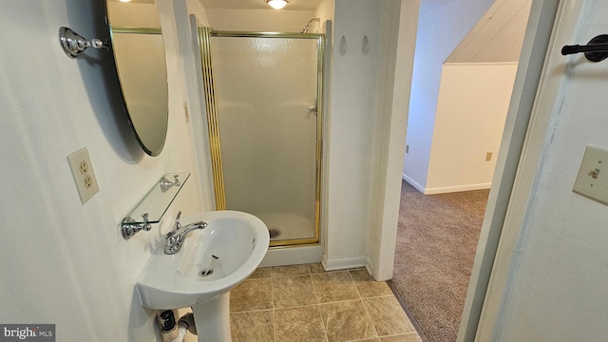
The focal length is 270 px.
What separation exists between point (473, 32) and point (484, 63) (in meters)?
0.66

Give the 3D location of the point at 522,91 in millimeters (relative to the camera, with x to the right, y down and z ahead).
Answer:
(710, -258, 866)

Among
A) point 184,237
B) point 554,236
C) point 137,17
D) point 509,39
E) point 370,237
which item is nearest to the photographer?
point 554,236

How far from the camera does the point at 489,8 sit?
7.36ft

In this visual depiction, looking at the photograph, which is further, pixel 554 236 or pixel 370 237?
pixel 370 237

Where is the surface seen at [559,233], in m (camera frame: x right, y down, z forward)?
(0.74, 0.18, 0.77)

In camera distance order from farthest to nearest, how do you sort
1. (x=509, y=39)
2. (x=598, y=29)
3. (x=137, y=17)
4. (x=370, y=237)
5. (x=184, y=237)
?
(x=509, y=39)
(x=370, y=237)
(x=184, y=237)
(x=137, y=17)
(x=598, y=29)

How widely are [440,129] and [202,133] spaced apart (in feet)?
9.03

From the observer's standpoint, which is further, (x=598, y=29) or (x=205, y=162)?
(x=205, y=162)

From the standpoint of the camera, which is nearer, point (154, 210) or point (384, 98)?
point (154, 210)

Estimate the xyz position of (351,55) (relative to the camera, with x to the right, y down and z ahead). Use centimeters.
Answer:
(31, -76, 175)

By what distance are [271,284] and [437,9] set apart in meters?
3.32

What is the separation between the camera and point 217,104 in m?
1.92

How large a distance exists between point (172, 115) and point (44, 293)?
3.48 feet

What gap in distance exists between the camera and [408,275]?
83.8 inches

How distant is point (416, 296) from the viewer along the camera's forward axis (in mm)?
1921

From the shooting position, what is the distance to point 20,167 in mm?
483

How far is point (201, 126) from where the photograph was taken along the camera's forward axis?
1907mm

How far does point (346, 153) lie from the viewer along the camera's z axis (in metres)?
1.95

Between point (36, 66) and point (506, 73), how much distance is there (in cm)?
401

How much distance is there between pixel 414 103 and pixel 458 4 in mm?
1213

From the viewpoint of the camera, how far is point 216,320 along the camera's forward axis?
47.6 inches

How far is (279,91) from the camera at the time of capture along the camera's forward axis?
1969 mm
